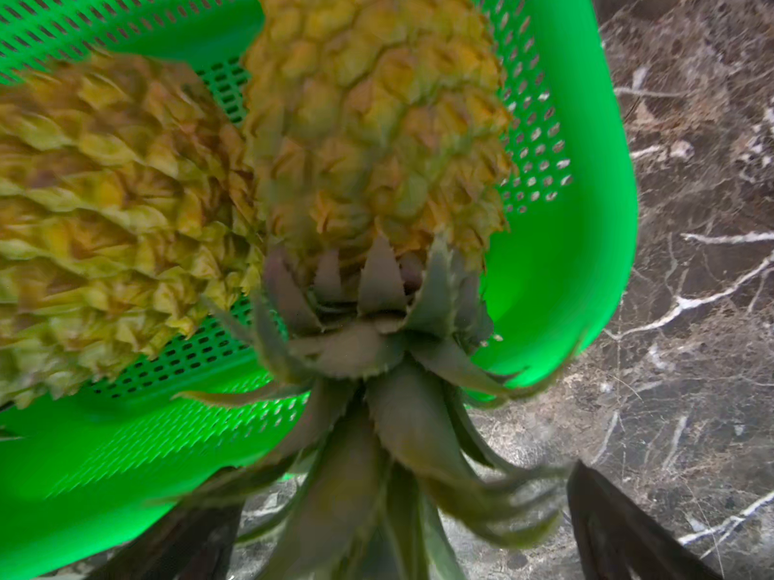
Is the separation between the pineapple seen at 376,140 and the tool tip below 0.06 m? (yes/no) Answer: No
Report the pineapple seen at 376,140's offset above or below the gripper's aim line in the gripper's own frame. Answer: Up 0.084 m
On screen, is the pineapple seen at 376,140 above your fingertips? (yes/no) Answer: Yes
